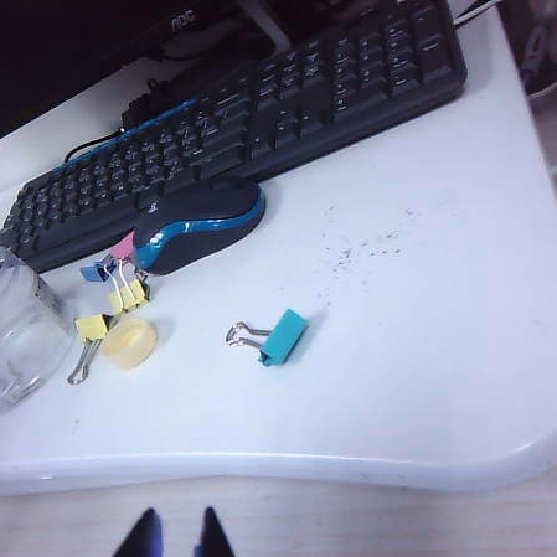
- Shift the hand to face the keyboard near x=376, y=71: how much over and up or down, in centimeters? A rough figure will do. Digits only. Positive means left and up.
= [-9, +1]
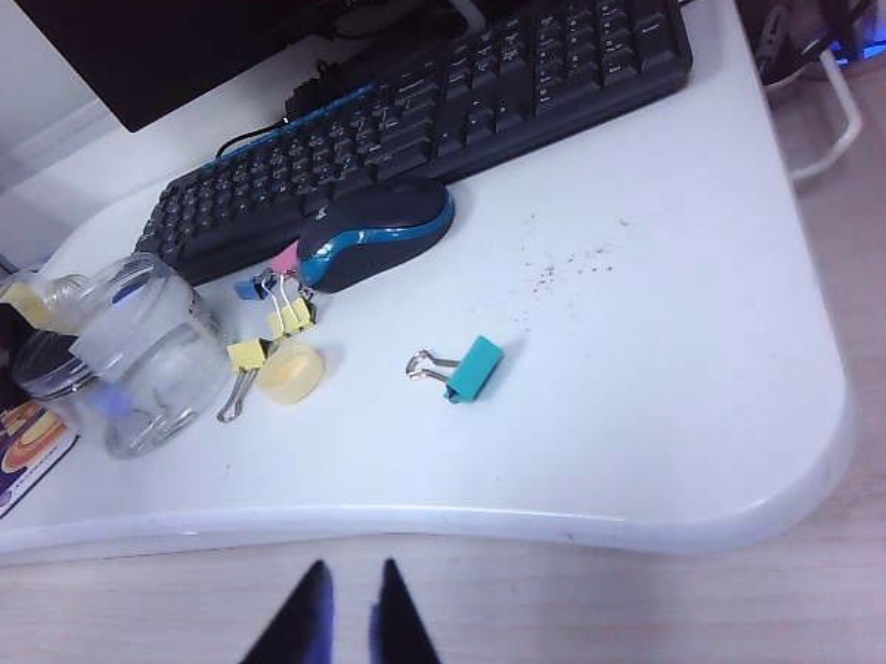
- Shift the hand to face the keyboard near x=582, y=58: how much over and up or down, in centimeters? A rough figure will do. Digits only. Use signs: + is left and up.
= [-9, +0]
